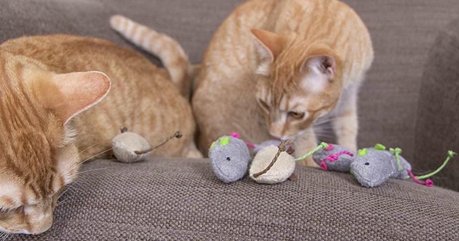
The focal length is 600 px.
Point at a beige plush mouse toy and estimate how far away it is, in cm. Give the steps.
Pixel: (134, 146)
Edge pixels: (113, 149), (181, 136)
Size in pixels = sqrt((181 - 113)^2 + (149 - 136)^2) = 69 px
Physical size ≈ 8.5 cm
Distance from the camera = focal length * physical size / size in pixels = 600 * 8.5 / 69 = 73.9 cm
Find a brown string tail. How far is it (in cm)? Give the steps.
Pixel: (159, 144)
Edge pixels: (137, 154), (181, 133)
Size in pixels = sqrt((181 - 137)^2 + (154 - 133)^2) = 49 px
Physical size ≈ 6.0 cm
Distance from the camera = focal length * physical size / size in pixels = 600 * 6.0 / 49 = 73.5 cm
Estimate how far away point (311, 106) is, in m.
0.861
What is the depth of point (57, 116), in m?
0.617
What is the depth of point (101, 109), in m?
0.797
